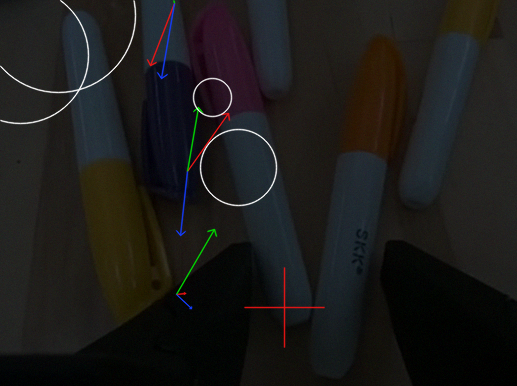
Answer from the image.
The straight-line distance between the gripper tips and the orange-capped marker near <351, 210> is 1.5 centimeters.
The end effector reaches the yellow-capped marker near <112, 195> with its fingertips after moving 4.8 centimeters to the left, 1.8 centimeters up and 0.0 centimeters forward.
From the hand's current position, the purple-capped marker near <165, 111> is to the left.
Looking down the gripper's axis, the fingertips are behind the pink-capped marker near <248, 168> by 0.8 centimeters.
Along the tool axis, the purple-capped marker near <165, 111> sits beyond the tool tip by 1.5 centimeters.
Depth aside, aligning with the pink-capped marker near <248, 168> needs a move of 1.8 centimeters to the left and 2.2 centimeters up.
